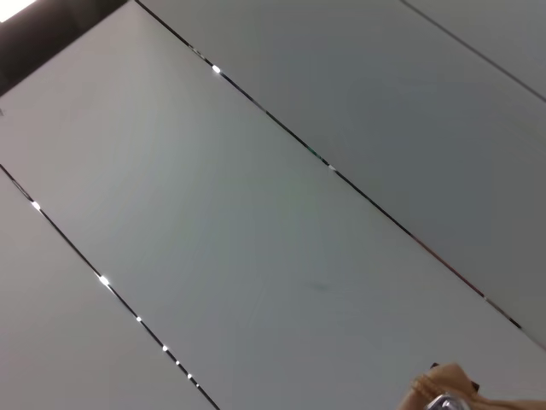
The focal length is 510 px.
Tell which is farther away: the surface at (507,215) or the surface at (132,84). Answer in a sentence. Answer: The surface at (132,84) is farther.
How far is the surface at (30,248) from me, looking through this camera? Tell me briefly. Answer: Roughly 84.3cm from the viewpoint.
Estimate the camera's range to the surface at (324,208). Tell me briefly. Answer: Roughly 86.2cm from the viewpoint.
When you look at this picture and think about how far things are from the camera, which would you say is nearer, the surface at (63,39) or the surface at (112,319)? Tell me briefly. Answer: Looks like the surface at (112,319).
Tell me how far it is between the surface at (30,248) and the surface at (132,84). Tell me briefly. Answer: About 33.8cm apart.
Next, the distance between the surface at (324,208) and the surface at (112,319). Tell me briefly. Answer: Roughly 37.9cm in a straight line.
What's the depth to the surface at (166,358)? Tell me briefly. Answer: About 78.3cm from the camera.
